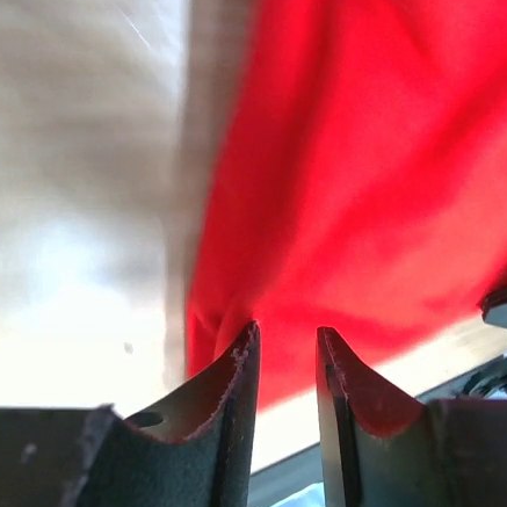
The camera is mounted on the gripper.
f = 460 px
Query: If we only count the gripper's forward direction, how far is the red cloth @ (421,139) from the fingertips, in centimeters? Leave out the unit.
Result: 5.3
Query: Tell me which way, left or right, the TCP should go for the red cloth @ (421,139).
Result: right
